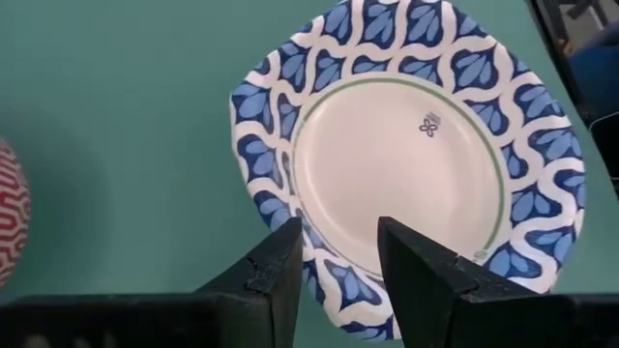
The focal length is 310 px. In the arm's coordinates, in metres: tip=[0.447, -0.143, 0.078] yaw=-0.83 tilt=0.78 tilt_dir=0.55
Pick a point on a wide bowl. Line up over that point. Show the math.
Wide bowl: at (406, 165)
Going straight down, the gripper lands at: (325, 245)
Gap right in the image ≈ 0.056 m
Gap up in the image ≈ 0.056 m
Image right, in the arm's axes = (cos(yaw), sin(yaw)) = (cos(-0.83), sin(-0.83)) = (0.675, -0.738)
Image up, in the arm's axes = (-sin(yaw), cos(yaw)) = (0.738, 0.675)
Move = gap right × image right + gap up × image up = 0.056 × (0.675, -0.738) + 0.056 × (0.738, 0.675) = (0.079, -0.004) m
Goal = tip + move = (0.447, -0.143) + (0.079, -0.004) = (0.526, -0.147) m
Length of the move = √(0.079² + (-0.004)²) = 0.079 m
Lined up before moving (within 0.02 m)? 0.079 ≥ 0.02, so no
